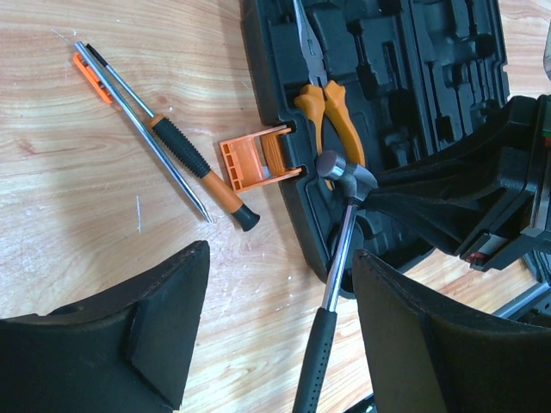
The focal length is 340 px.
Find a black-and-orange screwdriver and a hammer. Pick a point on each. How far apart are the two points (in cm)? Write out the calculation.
Black-and-orange screwdriver: pixel (165, 129), depth: about 20.1 cm
Hammer: pixel (355, 181), depth: about 24.0 cm
Gap in the image plane: about 12.5 cm
Depth gap = 24.0 - 20.1 = 3.9 cm
Total distance = sqrt(gap in the image plane^2 + depth gap^2) = sqrt(12.5^2 + 3.9^2) = 13.1 cm
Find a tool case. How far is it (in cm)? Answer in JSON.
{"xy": [417, 64], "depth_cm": 28.8}
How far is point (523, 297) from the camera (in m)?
0.467
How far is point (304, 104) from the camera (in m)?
0.238
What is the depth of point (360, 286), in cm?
12.8
